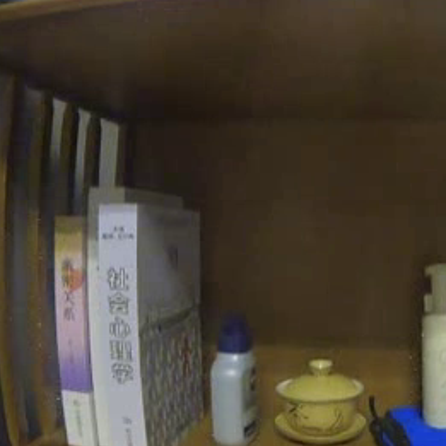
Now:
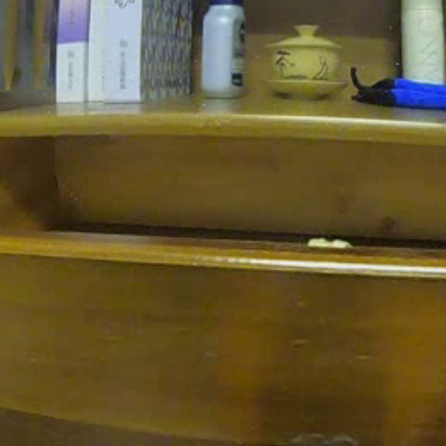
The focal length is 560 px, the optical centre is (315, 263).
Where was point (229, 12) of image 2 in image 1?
[238, 362]
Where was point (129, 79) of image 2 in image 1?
out of view
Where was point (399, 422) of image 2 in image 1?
out of view
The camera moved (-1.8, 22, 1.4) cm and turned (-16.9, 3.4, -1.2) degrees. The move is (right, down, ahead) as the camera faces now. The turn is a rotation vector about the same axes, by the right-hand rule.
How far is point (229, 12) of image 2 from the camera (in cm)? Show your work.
Same point in image 1: (238, 362)
Lens distortion: too large to triangulate
Depth by eye ≈ 47.0 cm
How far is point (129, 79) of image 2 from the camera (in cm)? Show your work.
Same point in image 1: out of view, so can't triangulate
Depth by eye ≈ 42.1 cm
